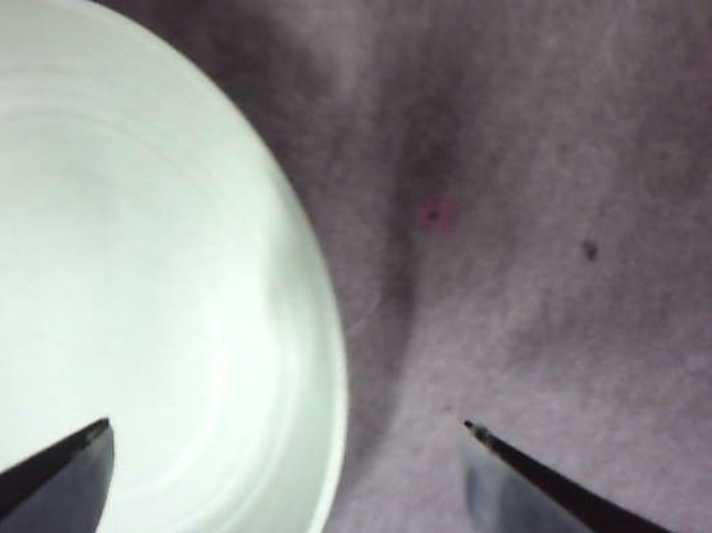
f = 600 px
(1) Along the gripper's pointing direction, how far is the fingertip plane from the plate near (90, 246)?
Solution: 0.070 m or so.
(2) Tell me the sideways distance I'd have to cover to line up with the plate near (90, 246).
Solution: From here, 0.064 m left.
